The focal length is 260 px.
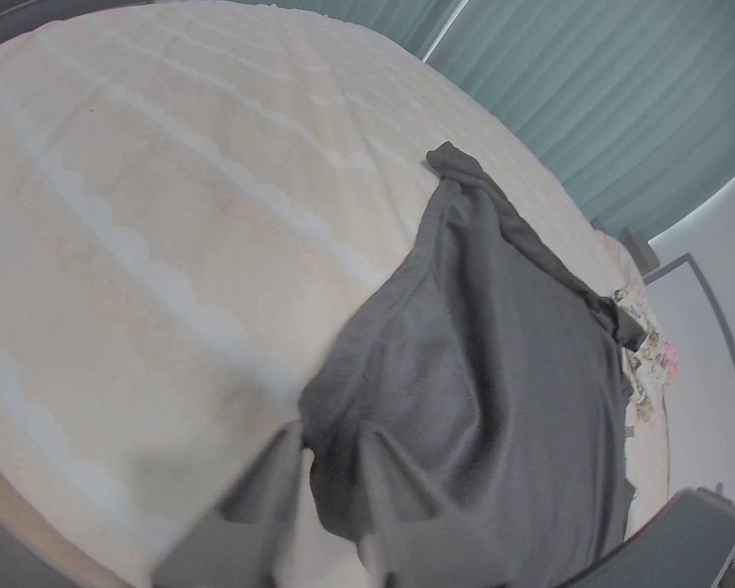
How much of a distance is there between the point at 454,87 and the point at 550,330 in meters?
1.02

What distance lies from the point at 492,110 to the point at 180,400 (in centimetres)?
171.8

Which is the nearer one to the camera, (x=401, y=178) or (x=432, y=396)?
(x=432, y=396)

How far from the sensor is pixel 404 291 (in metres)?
0.14

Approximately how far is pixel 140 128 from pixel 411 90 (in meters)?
0.48

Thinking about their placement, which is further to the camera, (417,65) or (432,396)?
(417,65)

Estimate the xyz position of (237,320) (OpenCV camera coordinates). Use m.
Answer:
(-0.053, 0.011, 0.097)

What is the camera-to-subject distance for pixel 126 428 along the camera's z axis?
0.06 metres

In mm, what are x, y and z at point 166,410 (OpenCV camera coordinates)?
(-70, 42, 69)

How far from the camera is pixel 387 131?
252 millimetres

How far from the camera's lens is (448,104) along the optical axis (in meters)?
0.53

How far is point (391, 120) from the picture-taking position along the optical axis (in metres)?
0.28

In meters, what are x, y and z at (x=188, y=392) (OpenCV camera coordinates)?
(-0.064, 0.037, 0.076)

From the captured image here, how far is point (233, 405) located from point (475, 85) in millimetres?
1696

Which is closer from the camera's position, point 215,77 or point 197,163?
point 197,163

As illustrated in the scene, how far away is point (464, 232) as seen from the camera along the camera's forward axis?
0.663ft

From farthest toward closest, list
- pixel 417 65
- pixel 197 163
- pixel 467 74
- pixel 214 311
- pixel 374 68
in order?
pixel 467 74, pixel 417 65, pixel 374 68, pixel 197 163, pixel 214 311

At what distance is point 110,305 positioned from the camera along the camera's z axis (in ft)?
0.23

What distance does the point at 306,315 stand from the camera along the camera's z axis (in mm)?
114

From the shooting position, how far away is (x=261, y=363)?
0.313 ft

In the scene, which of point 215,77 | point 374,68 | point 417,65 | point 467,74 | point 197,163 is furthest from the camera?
point 467,74

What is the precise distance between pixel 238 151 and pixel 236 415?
5.92 inches

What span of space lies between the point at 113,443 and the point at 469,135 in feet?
1.97
